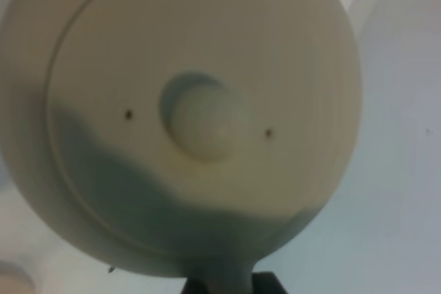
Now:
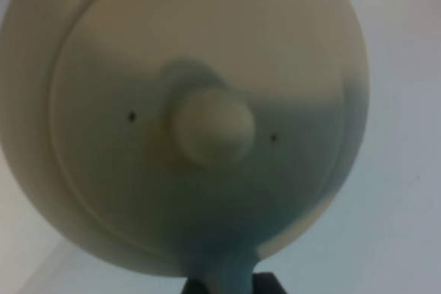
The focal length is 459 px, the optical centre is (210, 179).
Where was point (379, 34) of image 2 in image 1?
out of view
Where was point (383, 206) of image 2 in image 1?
out of view
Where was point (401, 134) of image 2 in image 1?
out of view
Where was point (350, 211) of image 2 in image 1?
out of view
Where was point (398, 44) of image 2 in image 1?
out of view
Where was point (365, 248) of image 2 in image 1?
out of view
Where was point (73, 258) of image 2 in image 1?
out of view
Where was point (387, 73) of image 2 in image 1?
out of view
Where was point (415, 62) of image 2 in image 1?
out of view
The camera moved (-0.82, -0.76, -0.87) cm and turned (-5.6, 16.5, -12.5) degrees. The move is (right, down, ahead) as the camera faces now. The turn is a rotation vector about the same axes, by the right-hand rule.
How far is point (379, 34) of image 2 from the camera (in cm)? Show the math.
In image 1: out of view, so can't triangulate
Depth by eye ~ 32.8 cm
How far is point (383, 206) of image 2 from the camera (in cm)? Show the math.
In image 1: out of view, so can't triangulate
Depth by eye ~ 38.7 cm
